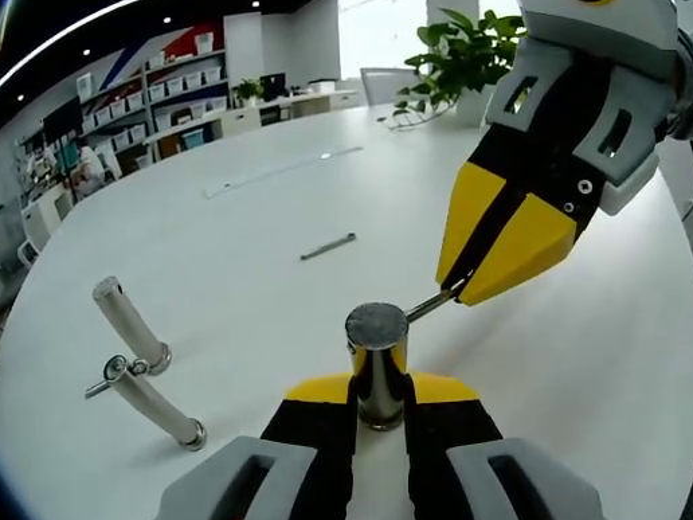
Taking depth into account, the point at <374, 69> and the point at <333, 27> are 340.9 cm apart.
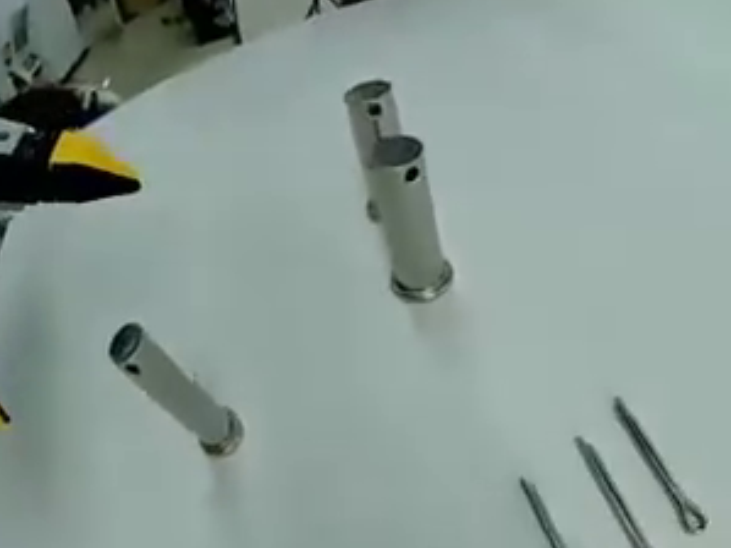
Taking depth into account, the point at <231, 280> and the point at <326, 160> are 9.2 cm apart.
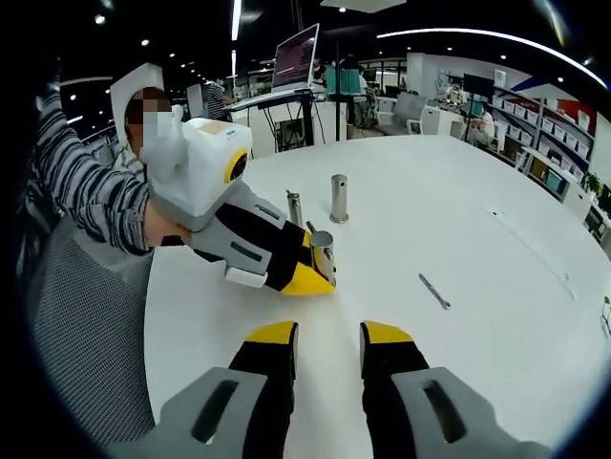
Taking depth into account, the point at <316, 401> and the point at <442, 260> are 20.6 cm apart.
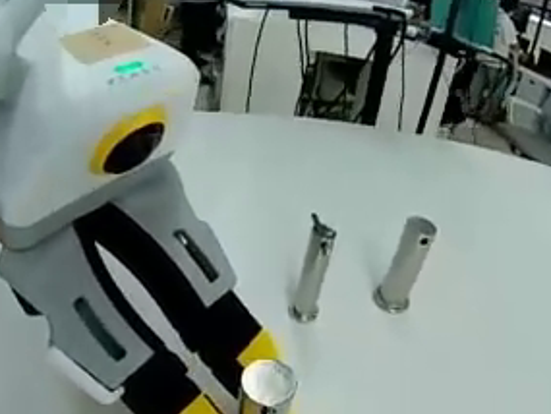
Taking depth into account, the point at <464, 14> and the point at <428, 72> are 46.0 cm apart.
